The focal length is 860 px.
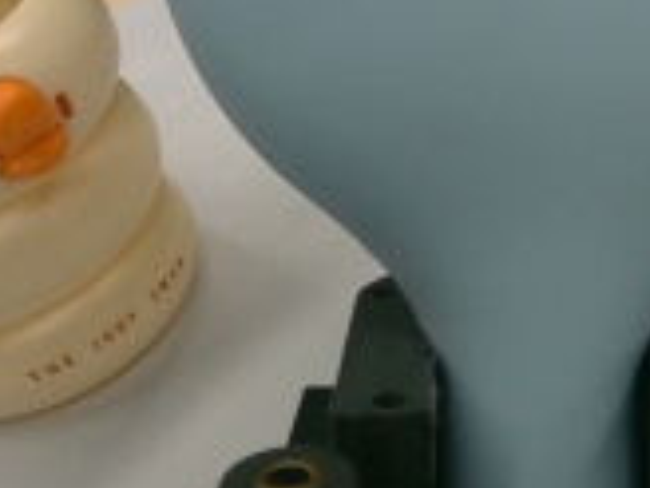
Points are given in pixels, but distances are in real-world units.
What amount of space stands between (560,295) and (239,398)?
7.13 inches

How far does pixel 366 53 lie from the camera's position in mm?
69

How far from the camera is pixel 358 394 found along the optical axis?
74mm

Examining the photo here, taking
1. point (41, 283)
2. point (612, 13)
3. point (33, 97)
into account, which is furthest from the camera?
point (41, 283)

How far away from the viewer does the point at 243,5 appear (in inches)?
2.82

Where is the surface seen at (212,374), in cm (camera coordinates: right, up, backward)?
(-3.2, -3.8, -25.4)

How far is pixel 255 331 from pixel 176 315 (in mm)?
28

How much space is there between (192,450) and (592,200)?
18.5 cm

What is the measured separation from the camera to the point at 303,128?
75mm

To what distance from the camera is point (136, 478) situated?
23.4 centimetres

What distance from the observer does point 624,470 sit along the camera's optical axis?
0.079 meters

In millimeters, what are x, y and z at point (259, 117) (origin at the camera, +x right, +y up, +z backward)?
(-5, 11, -76)

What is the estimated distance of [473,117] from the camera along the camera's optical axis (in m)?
0.068

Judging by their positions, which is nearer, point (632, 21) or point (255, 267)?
point (632, 21)

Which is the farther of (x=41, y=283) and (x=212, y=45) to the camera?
(x=41, y=283)

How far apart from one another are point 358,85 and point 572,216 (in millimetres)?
21

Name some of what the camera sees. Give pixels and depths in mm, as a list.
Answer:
- brush (525,61): 66 mm

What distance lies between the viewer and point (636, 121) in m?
0.066
